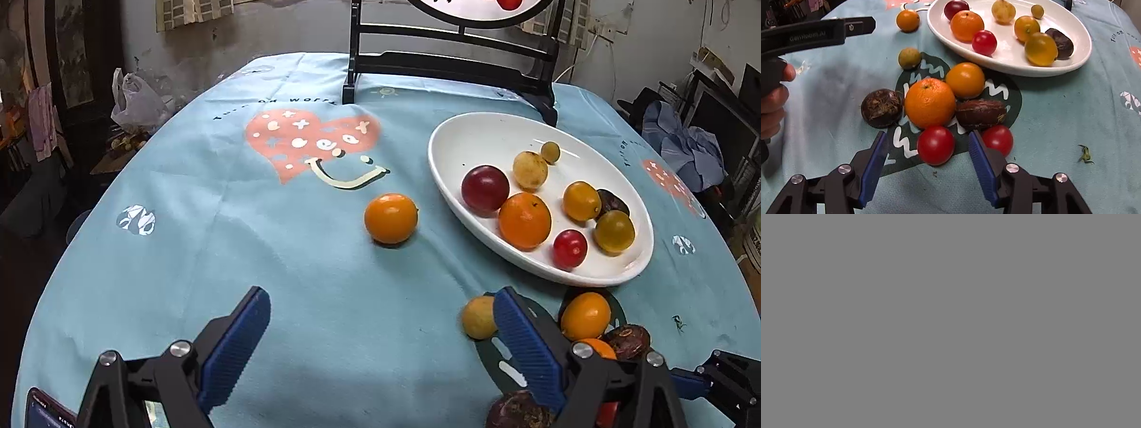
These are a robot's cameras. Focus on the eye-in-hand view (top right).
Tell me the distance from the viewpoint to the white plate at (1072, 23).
0.206 metres
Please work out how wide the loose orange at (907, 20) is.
0.038 metres
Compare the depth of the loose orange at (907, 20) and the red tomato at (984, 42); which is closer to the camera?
the red tomato
